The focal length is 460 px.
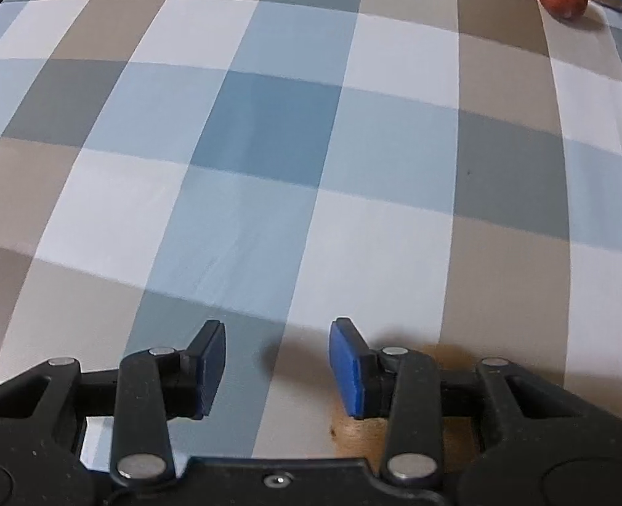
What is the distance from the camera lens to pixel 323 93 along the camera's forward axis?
0.762ft

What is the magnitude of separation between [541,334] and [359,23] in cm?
20.1

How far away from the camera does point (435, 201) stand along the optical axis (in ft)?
0.689

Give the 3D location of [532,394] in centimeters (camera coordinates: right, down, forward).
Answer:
(4.7, 3.0, 8.6)

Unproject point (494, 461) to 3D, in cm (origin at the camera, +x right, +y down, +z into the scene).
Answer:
(2.8, 3.2, 6.2)

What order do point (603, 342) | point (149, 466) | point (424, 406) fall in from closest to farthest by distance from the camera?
point (149, 466) → point (424, 406) → point (603, 342)

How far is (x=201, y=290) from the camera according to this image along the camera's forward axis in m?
0.194

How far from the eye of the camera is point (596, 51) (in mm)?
254

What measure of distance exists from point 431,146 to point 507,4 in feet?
0.488

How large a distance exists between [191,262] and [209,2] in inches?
7.03

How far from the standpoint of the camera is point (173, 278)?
0.195m

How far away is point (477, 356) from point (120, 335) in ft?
0.504

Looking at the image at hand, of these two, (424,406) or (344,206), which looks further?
(344,206)

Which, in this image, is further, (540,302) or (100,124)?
(100,124)

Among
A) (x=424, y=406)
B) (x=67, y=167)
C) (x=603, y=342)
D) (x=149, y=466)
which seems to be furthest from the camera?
(x=67, y=167)

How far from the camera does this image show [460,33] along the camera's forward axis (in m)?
0.252

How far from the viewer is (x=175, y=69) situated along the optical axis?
0.239 metres

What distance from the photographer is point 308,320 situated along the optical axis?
0.190 meters

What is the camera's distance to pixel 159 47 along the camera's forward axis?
0.246 meters

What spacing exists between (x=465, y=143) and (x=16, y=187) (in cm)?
24.1

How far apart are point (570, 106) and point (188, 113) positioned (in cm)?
22.2

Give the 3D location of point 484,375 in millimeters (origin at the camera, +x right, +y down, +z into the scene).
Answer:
(38, 27, 94)

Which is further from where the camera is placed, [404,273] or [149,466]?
[404,273]
